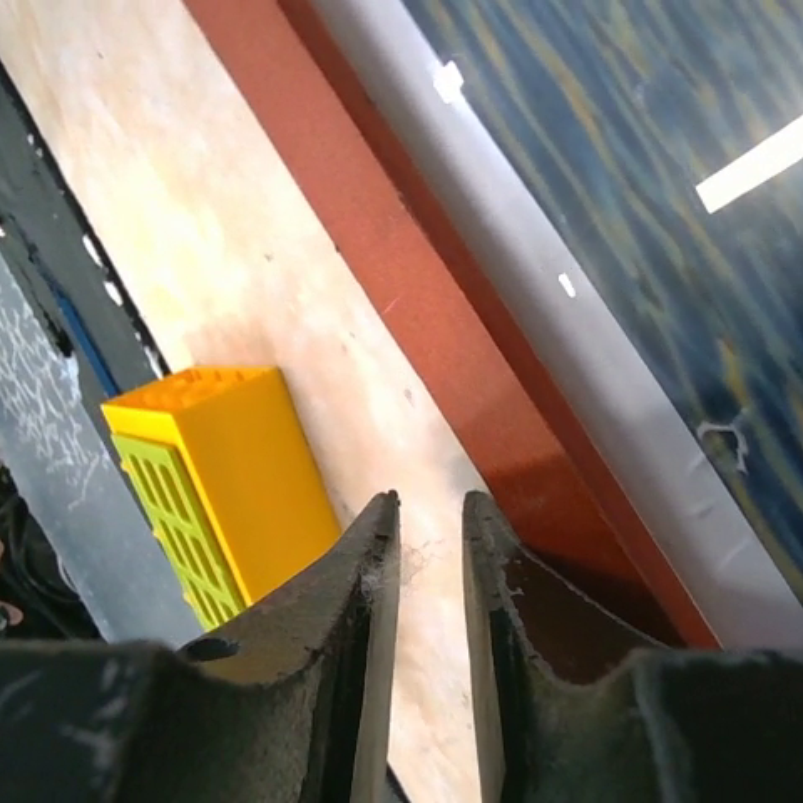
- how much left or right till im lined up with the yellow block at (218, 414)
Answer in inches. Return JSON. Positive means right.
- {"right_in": -2}
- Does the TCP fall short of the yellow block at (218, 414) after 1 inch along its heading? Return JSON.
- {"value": true}
